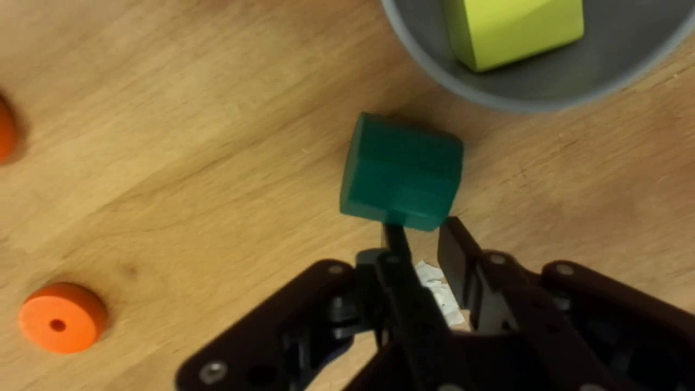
**Of the spot at (398, 265) and the spot at (18, 311), which sits deeper in the scene?**
Depth comparison of the spot at (398, 265) and the spot at (18, 311): the farther is the spot at (18, 311).

**What is the direct line distance between the spot at (243, 57) and the spot at (410, 178), in millimeters?**
Measured in 3D, the distance from the spot at (243, 57) to the spot at (410, 178) is 80 millimetres.

**Checking: how far is the spot at (431, 45) from the spot at (398, 265), in millimeters?**
Measured in 3D, the distance from the spot at (431, 45) to the spot at (398, 265) is 82 millimetres.

**72 millimetres: is the spot at (243, 57) farther than that from the camera? (Y/N)**
Y.

**is the spot at (431, 45) behind the spot at (69, 209) depth-wise
(Y/N)**
N.

